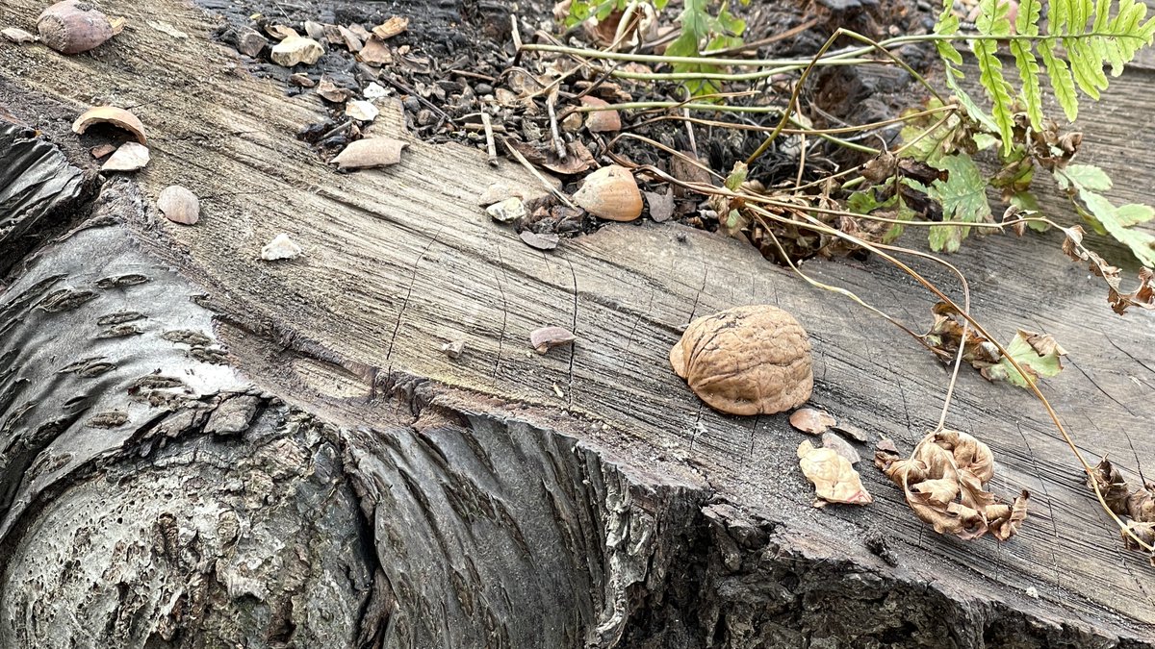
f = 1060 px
How wide does the walnut shell @ (x=746, y=361) measure? Use cm. Roughly is fine.
=> about 3 cm
Determine whether the green leaf @ (x=959, y=201) is wider than 3.4 cm. Yes or no?
=> no
Out of the green leaf @ (x=959, y=201) and the walnut shell @ (x=746, y=361), which is closer in?
=> the walnut shell
distance from camera to the brown debris @ (x=954, y=486)? Use cm. Roughly is fine.
=> about 25 cm
How far off is the brown debris @ (x=954, y=486) from the green leaf @ (x=959, y=201)? Use cm. Roughly is fine.
=> about 13 cm
real length of the brown debris @ (x=954, y=486)? Use cm. Roughly is fine.
=> about 4 cm
